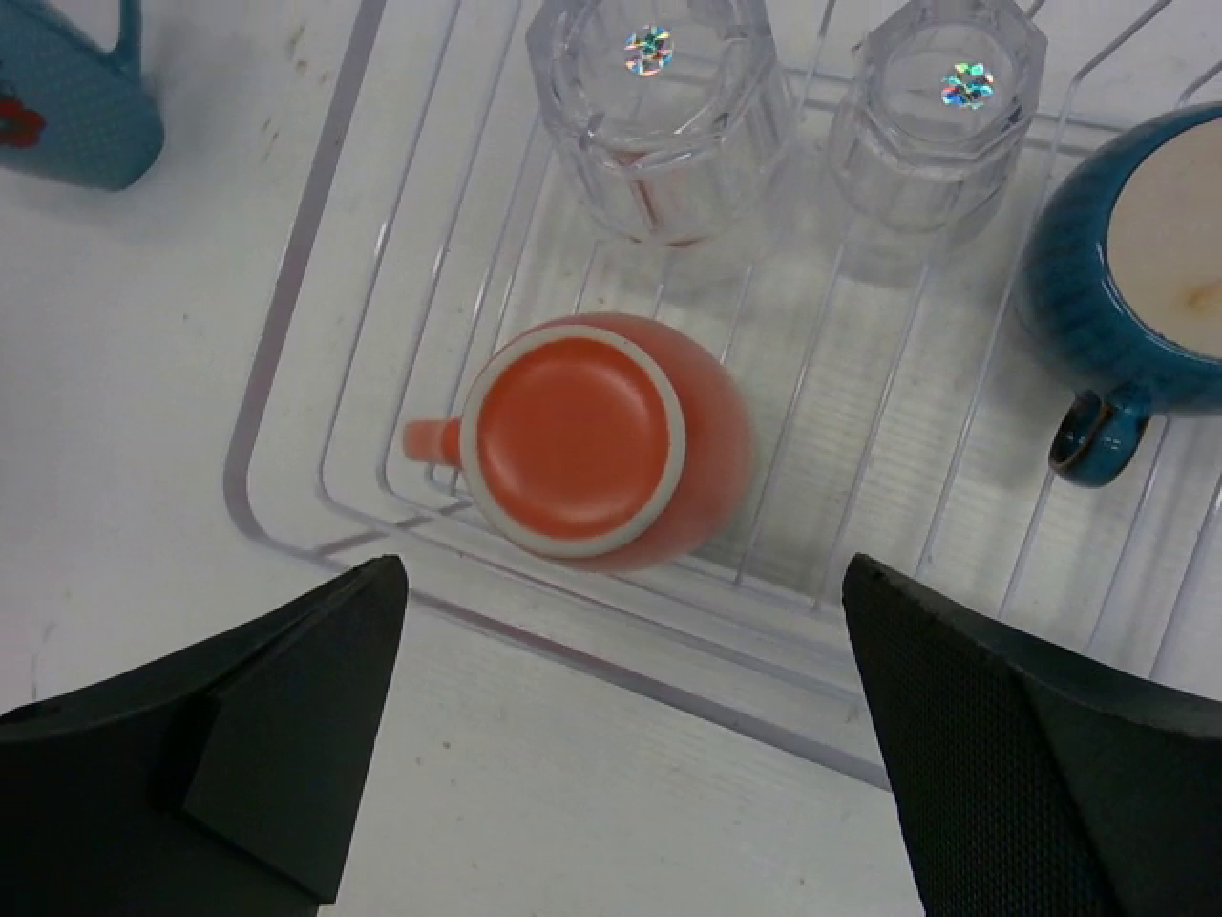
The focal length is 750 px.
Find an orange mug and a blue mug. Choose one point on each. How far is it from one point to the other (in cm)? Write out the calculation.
Orange mug: pixel (600, 438), depth: about 18.1 cm
Blue mug: pixel (1121, 258), depth: about 19.2 cm
Gap across the image: about 14.2 cm
Depth gap = 19.2 - 18.1 = 1.1 cm
Total distance = sqrt(gap across the image^2 + depth gap^2) = sqrt(14.2^2 + 1.1^2) = 14.2 cm
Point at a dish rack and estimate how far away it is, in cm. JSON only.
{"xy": [905, 405], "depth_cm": 28.2}
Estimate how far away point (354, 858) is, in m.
0.332
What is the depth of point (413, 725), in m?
0.327
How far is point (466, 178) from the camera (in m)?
0.328
